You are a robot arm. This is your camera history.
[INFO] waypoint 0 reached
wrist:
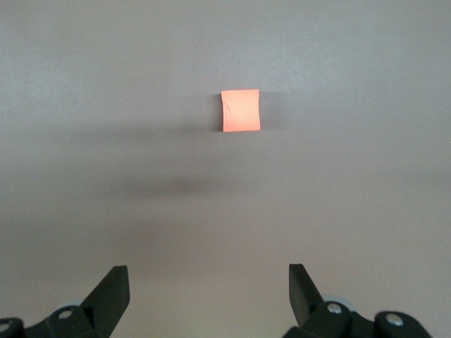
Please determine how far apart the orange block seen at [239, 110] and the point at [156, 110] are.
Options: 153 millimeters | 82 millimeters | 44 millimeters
153 millimeters
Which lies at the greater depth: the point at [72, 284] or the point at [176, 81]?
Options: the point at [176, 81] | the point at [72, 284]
the point at [72, 284]
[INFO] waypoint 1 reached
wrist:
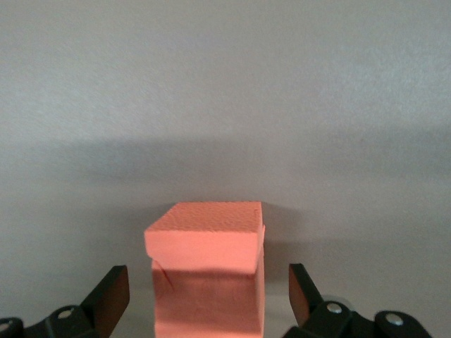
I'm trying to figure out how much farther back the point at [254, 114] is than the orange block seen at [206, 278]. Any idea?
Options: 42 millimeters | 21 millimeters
42 millimeters
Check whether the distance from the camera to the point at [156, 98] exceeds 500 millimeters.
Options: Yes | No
No
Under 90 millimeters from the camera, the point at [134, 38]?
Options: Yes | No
No
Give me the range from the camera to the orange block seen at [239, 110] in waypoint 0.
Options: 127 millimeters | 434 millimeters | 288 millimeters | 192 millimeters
434 millimeters
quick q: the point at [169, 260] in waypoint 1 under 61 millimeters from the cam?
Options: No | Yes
No
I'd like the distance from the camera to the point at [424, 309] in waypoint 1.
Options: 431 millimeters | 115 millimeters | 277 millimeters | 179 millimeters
179 millimeters
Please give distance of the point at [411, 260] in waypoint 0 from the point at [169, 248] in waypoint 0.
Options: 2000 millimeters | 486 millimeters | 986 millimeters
486 millimeters
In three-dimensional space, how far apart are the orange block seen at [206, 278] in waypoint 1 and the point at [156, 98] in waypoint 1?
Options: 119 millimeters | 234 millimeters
119 millimeters
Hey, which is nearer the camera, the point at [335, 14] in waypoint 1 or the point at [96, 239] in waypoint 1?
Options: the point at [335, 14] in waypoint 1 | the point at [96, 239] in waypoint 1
the point at [335, 14] in waypoint 1
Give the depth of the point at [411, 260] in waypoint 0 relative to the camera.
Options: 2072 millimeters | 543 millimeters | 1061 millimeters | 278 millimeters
543 millimeters
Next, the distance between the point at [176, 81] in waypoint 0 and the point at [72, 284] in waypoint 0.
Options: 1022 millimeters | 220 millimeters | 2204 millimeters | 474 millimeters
474 millimeters
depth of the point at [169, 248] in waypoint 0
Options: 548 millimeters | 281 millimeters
548 millimeters
